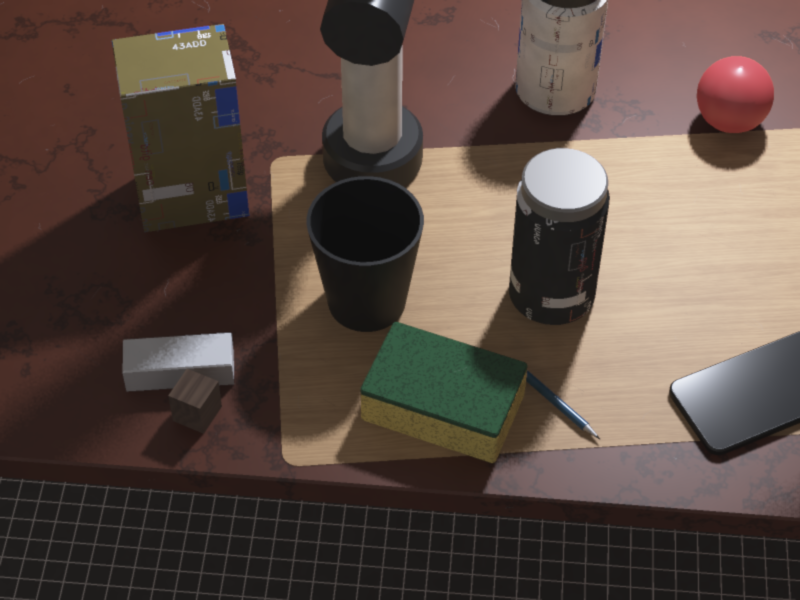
How far back from the lens is the sponge at <443, 391> (m)?
Roughly 1.29 meters.
how far away is the point at <177, 551> from the camera in this shot
Give it in m.
Roughly 2.04 meters.
Is distance camera to the pen at <559, 404> smaller than 3 meters?
Yes.
Calculate the distance from the ball at <735, 94> to the point at <372, 133>. Give it in m.
Roughly 0.31 meters.
Distance from the sponge at <443, 391> to the cup at <365, 235> (m)?
Roughly 0.16 meters.
Which is closer to the camera if you compare the point at <335, 535> and the cup at <365, 235>?
The cup at <365, 235>.
Tell me the distance from the viewpoint to the ball at <735, 94>. Give it in m.
Roughly 1.46 meters.
Report the depth value at the point at <372, 133>. Give it in m.
Roughly 1.42 meters.
